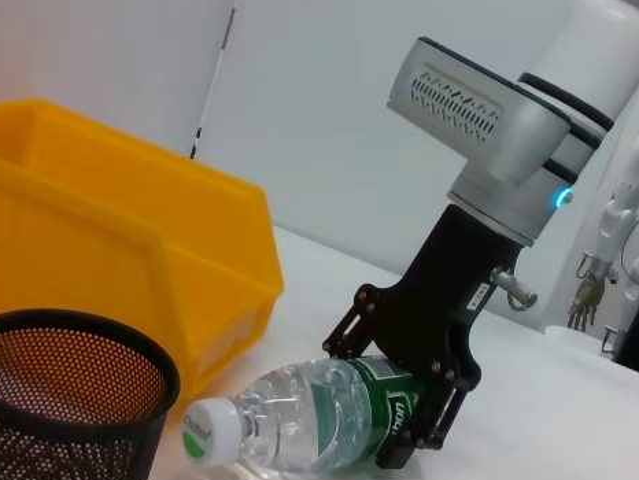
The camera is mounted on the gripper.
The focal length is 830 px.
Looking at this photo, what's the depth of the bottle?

42.5 centimeters

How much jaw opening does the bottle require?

5.2 centimeters

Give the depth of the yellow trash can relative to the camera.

45.3 centimeters

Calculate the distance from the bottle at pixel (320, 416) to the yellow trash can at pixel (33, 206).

19.0 centimeters

